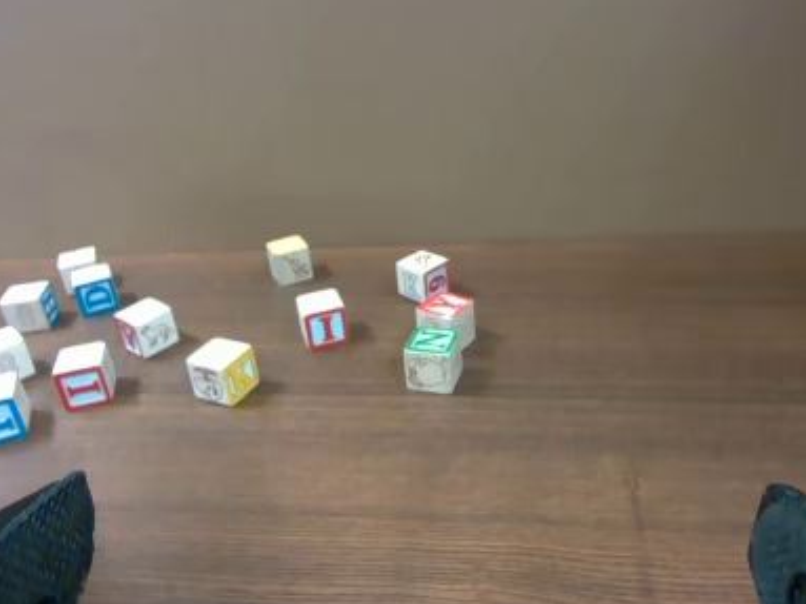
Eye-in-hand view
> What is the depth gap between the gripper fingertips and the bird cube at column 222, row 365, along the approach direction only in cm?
28.5 cm
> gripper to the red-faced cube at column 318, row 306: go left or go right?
left
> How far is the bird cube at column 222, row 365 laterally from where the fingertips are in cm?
left 12.6 cm
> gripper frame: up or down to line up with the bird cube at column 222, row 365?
down
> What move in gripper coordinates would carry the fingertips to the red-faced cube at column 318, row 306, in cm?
left 7.5 cm / down 15.3 cm / forward 35.1 cm
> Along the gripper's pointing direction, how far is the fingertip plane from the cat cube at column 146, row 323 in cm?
34.7 cm
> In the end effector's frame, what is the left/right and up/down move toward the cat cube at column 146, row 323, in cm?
left 19.7 cm / down 16.5 cm
